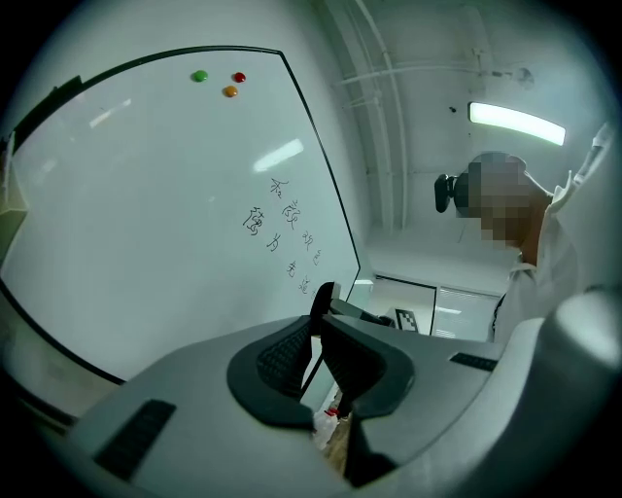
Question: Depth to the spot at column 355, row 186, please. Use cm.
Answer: 185.0 cm

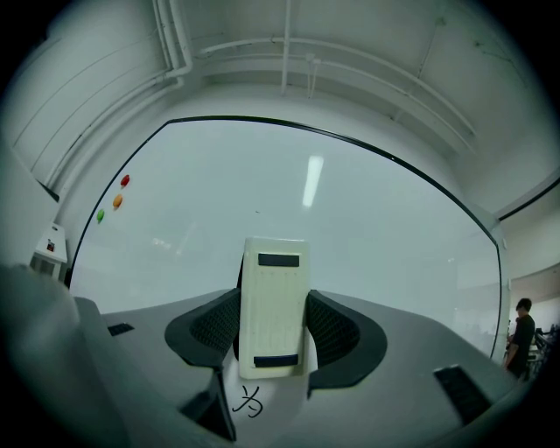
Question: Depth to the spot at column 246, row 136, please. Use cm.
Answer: 21.4 cm

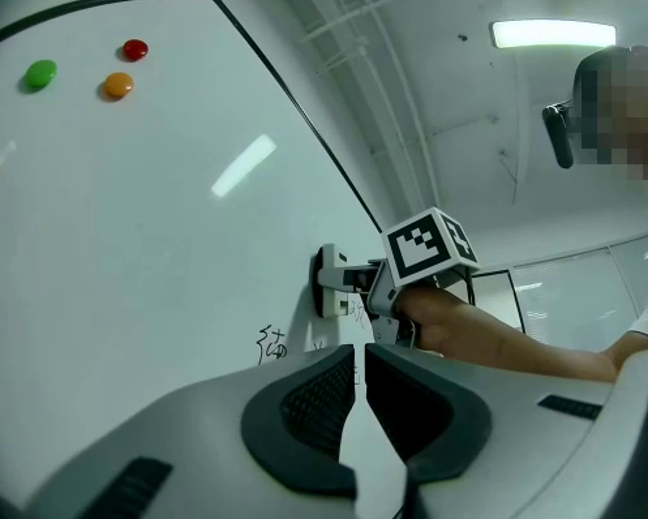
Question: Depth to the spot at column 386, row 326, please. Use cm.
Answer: 20.1 cm

